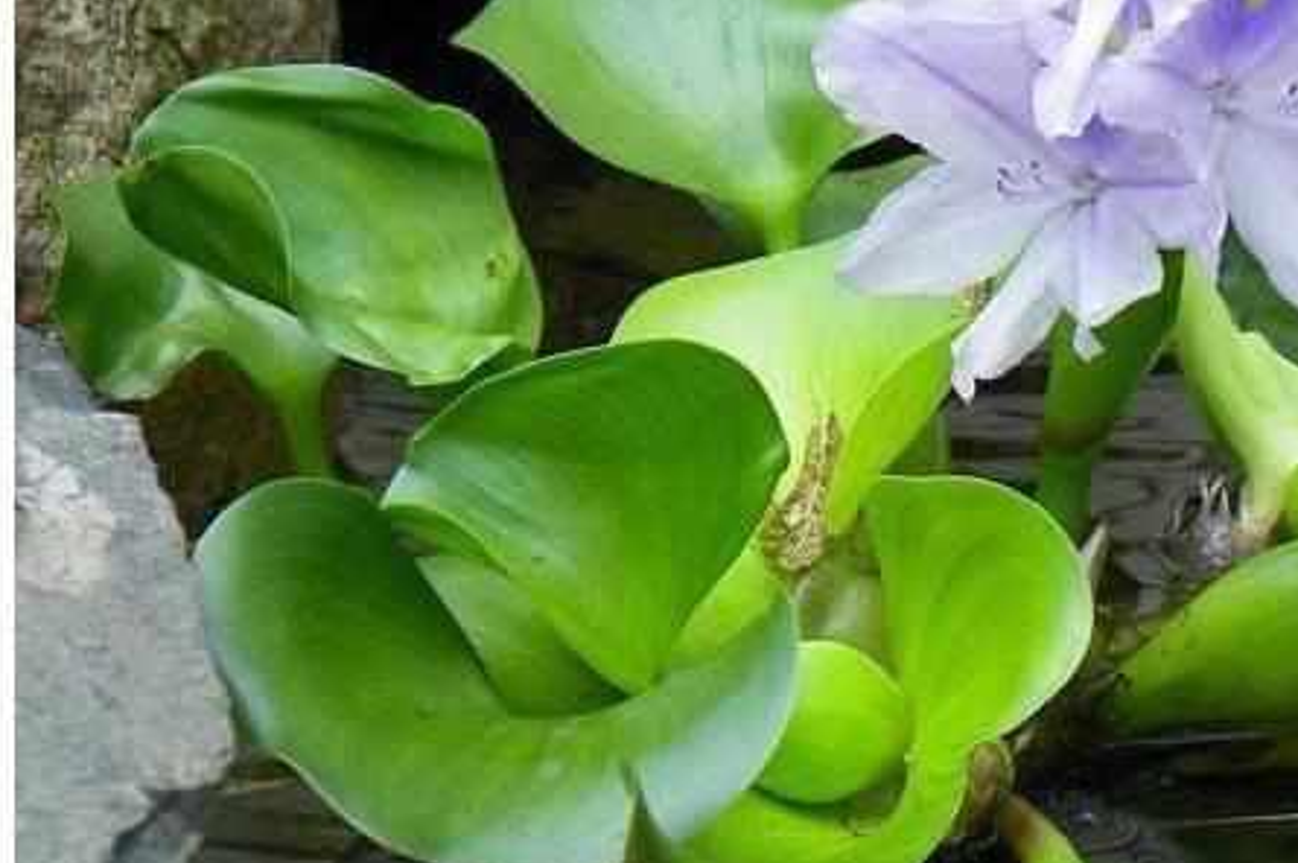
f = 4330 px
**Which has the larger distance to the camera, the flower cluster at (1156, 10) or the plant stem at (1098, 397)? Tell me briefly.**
The plant stem is the more distant one.

